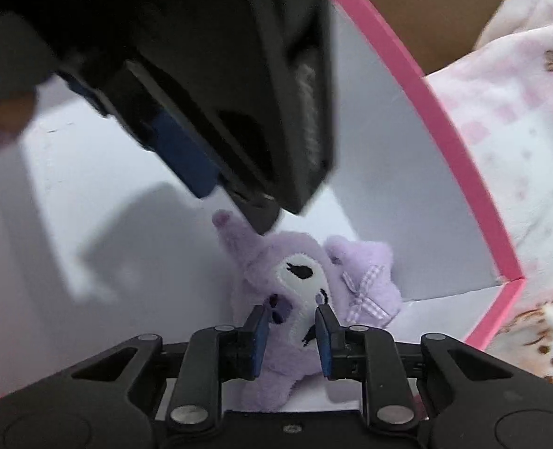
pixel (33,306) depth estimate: 5.5 inches
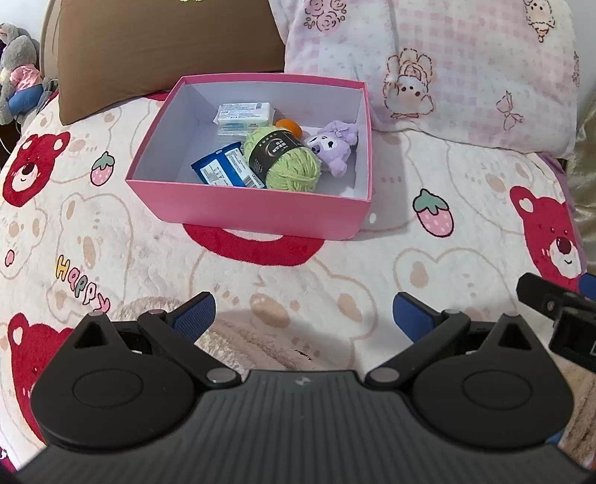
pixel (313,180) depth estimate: 12.7 inches
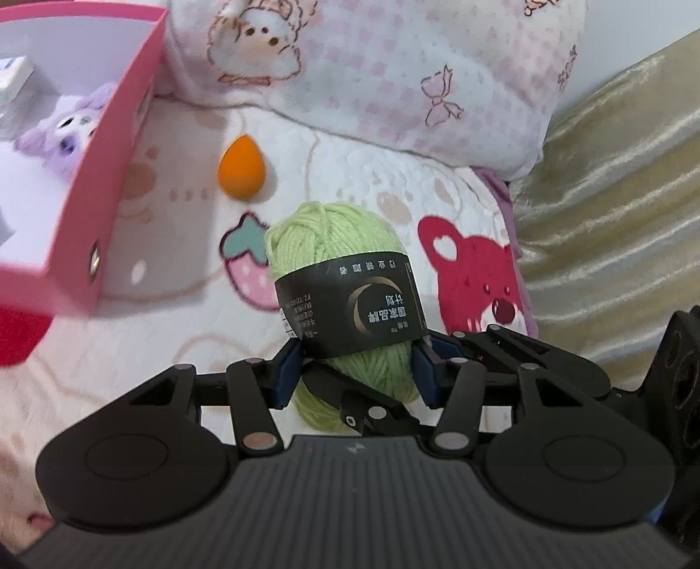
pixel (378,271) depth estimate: 5.2 inches
